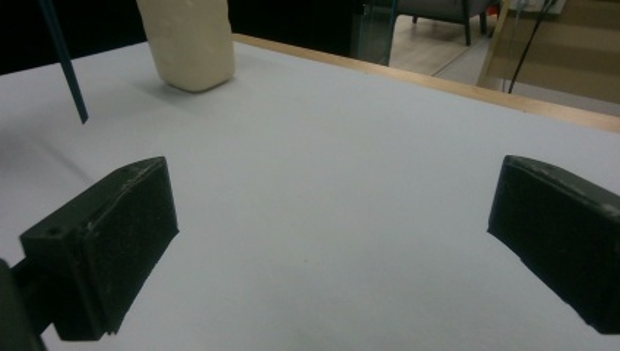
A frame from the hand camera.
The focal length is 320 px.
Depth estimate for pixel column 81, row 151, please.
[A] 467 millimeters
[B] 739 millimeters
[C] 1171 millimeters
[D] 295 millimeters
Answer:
D
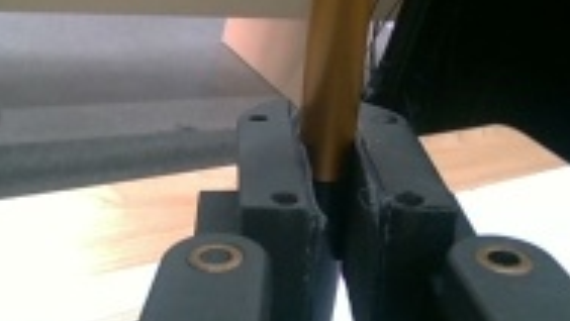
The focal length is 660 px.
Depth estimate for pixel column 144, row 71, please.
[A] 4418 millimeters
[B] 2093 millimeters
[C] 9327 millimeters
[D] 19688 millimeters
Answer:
B
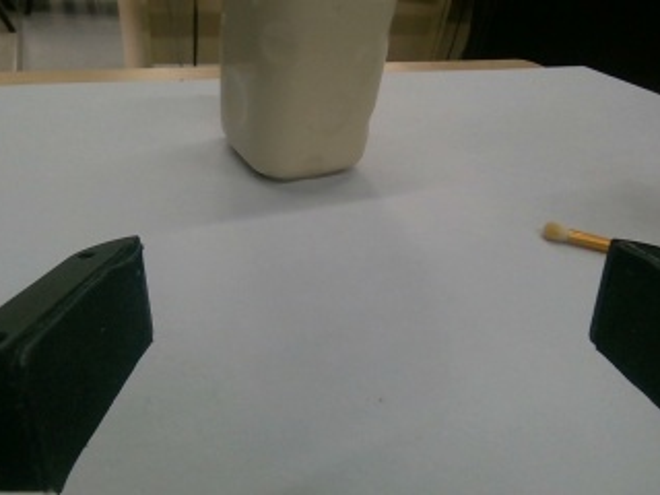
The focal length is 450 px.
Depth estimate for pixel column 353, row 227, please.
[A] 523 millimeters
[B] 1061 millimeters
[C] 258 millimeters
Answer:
C
